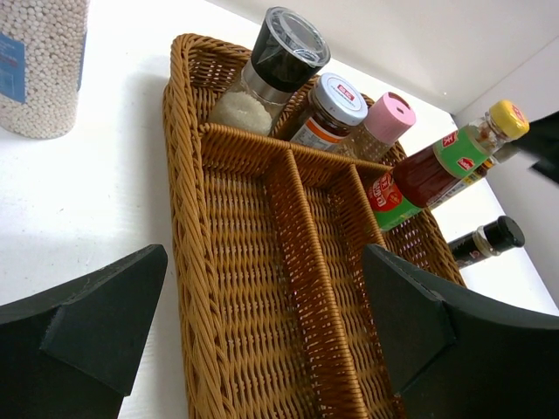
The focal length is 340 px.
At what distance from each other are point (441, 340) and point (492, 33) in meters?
0.80

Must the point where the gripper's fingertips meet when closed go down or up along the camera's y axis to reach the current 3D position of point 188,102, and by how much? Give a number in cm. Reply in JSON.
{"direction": "up", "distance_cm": 11.0}

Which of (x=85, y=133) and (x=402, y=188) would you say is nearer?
(x=85, y=133)

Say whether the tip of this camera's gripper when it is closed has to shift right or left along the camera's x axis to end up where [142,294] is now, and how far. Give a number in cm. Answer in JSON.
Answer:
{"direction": "left", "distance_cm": 4.3}

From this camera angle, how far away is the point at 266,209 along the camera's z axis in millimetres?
339

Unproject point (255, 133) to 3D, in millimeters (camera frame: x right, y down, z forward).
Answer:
(-16, -72, 304)

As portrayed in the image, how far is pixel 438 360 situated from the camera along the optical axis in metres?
0.08

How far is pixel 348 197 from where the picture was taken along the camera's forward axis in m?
0.37

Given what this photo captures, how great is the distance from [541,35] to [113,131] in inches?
32.91

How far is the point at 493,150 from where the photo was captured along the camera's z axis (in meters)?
0.28

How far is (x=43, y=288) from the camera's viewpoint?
21.8 centimetres

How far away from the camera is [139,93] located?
1.115ft

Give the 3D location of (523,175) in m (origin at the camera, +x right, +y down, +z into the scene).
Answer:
(0.538, -0.083, 0.723)

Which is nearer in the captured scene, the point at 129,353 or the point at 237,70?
the point at 129,353

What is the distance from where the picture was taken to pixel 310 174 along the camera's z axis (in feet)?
1.21

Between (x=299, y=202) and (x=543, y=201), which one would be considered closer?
(x=299, y=202)

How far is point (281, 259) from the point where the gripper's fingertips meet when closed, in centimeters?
17.0

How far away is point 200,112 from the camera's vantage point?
1.183ft

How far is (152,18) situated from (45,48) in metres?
0.24

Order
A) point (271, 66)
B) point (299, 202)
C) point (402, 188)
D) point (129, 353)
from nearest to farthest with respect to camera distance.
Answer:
point (129, 353) < point (271, 66) < point (299, 202) < point (402, 188)

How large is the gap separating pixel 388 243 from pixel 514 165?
52.9 cm

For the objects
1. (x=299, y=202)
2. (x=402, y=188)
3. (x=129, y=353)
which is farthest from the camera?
(x=402, y=188)

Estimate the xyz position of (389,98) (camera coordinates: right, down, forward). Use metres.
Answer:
(0.125, -0.124, 0.361)

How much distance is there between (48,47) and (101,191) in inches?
4.17

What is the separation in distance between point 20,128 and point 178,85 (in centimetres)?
12.3

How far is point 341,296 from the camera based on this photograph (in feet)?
1.10

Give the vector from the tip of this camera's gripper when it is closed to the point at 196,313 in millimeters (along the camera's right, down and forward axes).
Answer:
(-41, 43, 53)
